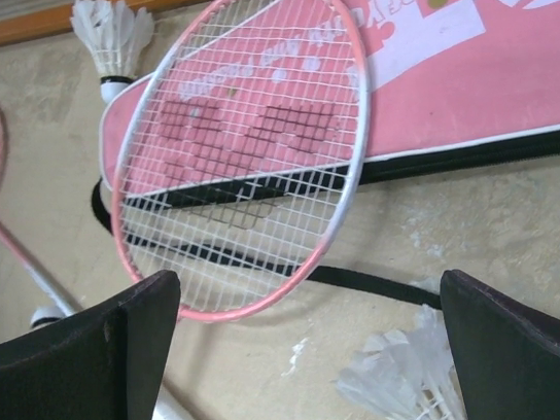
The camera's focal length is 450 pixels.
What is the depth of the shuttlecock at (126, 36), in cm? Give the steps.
Real span ≈ 5.8 cm
Edge pixels: (90, 52), (154, 24)
Span in the image = √((154 - 90)² + (52 - 24)²) = 70 px
Depth = focal length · real span / span in the image = 450 · 5.8 / 70 = 37.3 cm
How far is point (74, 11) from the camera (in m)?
0.36
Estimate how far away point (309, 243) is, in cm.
29.1
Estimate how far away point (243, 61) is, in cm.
31.8
